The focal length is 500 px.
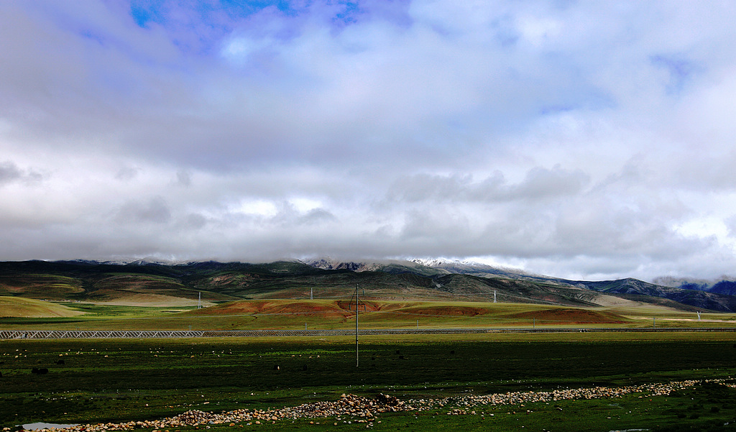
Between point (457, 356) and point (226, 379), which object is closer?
point (226, 379)

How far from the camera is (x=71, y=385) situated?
34.2 m

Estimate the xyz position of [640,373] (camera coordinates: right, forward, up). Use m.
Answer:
(20.58, 37.94, -11.91)

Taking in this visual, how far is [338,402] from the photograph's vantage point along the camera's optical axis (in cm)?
2603

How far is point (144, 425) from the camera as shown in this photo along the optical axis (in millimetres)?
20828

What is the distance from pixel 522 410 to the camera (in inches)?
938

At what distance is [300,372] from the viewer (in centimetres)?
4178

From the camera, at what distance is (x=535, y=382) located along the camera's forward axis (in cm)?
3397

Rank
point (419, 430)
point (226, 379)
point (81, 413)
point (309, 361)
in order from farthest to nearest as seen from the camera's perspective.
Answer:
point (309, 361) > point (226, 379) > point (81, 413) > point (419, 430)

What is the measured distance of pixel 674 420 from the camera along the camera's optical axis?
20.3 metres

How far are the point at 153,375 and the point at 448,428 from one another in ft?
96.4

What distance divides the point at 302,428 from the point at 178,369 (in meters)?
28.6

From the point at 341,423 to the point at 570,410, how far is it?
1077 cm

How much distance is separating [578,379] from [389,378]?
13.2 metres

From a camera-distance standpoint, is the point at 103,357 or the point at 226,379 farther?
the point at 103,357

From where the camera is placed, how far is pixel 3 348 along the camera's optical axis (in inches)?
2926

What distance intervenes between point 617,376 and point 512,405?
15.7 m

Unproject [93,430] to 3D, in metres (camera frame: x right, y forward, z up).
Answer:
(-10.84, 19.83, -8.47)

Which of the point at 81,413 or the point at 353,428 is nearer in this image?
the point at 353,428

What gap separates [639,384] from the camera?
31516 millimetres

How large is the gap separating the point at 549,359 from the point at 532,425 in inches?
1324

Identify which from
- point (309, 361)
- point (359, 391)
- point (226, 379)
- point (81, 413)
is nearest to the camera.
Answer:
point (81, 413)

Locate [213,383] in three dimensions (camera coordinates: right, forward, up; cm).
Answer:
(-1089, 3544, -1183)
